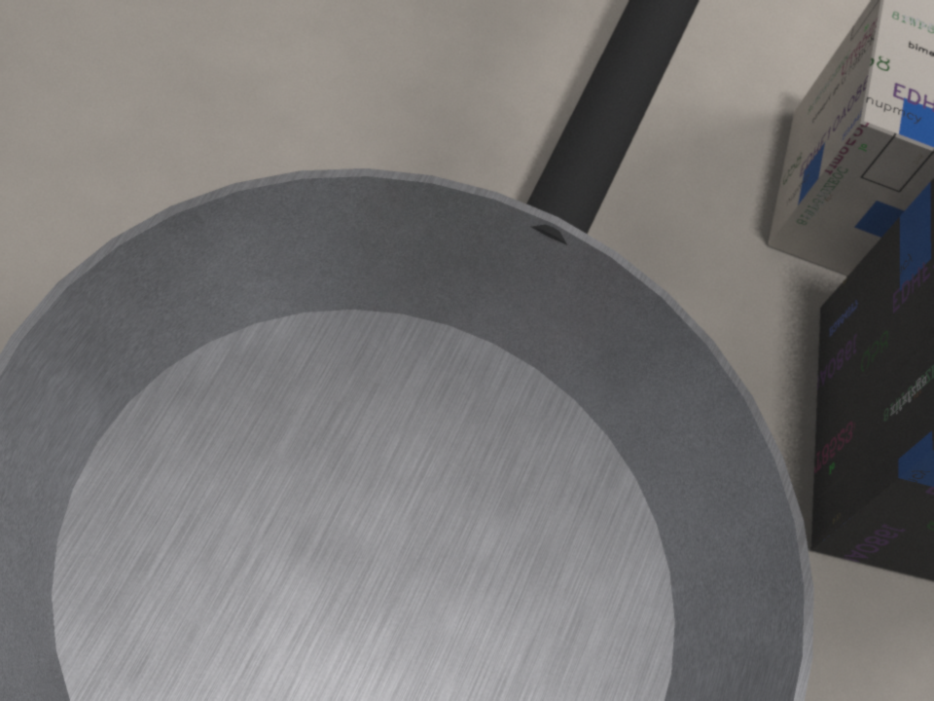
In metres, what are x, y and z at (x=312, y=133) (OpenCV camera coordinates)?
(-0.054, -0.075, 0.513)

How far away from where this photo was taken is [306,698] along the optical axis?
1.362 ft

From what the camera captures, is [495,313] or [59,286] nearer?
[59,286]

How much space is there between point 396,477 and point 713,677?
112mm

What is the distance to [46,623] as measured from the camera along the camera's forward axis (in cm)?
40.5

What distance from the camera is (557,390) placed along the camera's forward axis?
0.482 metres

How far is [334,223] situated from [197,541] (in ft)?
0.350

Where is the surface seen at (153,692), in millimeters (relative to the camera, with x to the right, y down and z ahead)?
(-87, 94, 406)

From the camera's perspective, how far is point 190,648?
414 millimetres

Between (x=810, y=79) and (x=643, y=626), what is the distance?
0.809 ft

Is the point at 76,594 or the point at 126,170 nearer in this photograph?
the point at 76,594

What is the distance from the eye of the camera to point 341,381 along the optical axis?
465 mm

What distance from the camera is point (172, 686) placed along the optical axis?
40.8cm

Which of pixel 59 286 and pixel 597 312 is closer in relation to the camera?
pixel 59 286

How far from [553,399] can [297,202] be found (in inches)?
4.12

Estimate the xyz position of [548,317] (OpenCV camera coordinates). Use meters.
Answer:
(0.026, -0.011, 0.476)

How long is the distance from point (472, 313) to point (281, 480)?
85mm

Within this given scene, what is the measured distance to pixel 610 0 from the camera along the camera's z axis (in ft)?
1.891

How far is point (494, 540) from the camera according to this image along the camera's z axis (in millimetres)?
451

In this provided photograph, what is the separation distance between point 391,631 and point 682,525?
0.322 feet

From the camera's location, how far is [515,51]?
1.813 ft
